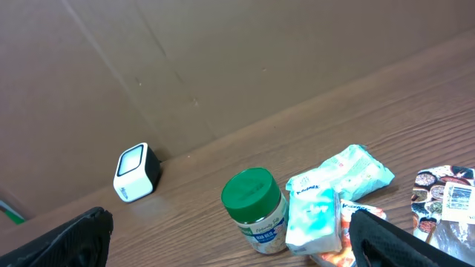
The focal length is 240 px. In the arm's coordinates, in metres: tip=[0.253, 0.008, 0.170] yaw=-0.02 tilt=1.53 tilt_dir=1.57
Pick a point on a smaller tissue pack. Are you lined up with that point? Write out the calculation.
Smaller tissue pack: at (313, 218)
Spot straight below the gripper: below the image
Gap right in the image ≈ 0.020 m
Gap up in the image ≈ 0.105 m
Image right, in the arm's axes = (cos(yaw), sin(yaw)) = (cos(-0.02), sin(-0.02)) = (1.000, -0.020)
Image up, in the arm's axes = (-sin(yaw), cos(yaw)) = (0.020, 1.000)
Move = gap right × image right + gap up × image up = 0.020 × (1.000, -0.020) + 0.105 × (0.020, 1.000) = (0.022, 0.105) m
Goal = tip + move = (0.253, 0.008) + (0.022, 0.105) = (0.275, 0.113) m
Distance to move = √(0.022² + 0.105²) = 0.107 m
Lined up (within 0.02 m)? 0.107 ≥ 0.02, so no
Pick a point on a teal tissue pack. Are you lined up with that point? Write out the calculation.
Teal tissue pack: at (349, 172)
Spot straight below the gripper: below the image
Gap right in the image ≈ 0.079 m
Gap up in the image ≈ 0.178 m
Image right, in the arm's axes = (cos(yaw), sin(yaw)) = (cos(-0.02), sin(-0.02)) = (1.000, -0.020)
Image up, in the arm's axes = (-sin(yaw), cos(yaw)) = (0.020, 1.000)
Move = gap right × image right + gap up × image up = 0.079 × (1.000, -0.020) + 0.178 × (0.020, 1.000) = (0.083, 0.176) m
Goal = tip + move = (0.253, 0.008) + (0.083, 0.176) = (0.336, 0.184) m
Distance to move = √(0.083² + 0.176²) = 0.195 m
Lined up (within 0.02 m)? 0.195 ≥ 0.02, so no
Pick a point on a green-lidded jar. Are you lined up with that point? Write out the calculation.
Green-lidded jar: at (255, 209)
Spot straight below the gripper: below the image
Gap right in the image ≈ -0.031 m
Gap up in the image ≈ 0.119 m
Image right, in the arm's axes = (cos(yaw), sin(yaw)) = (cos(-0.02), sin(-0.02)) = (1.000, -0.020)
Image up, in the arm's axes = (-sin(yaw), cos(yaw)) = (0.020, 1.000)
Move = gap right × image right + gap up × image up = -0.031 × (1.000, -0.020) + 0.119 × (0.020, 1.000) = (-0.029, 0.120) m
Goal = tip + move = (0.253, 0.008) + (-0.029, 0.120) = (0.224, 0.128) m
Distance to move = √((-0.029)² + 0.120²) = 0.123 m
Lined up (within 0.02 m)? 0.123 ≥ 0.02, so no
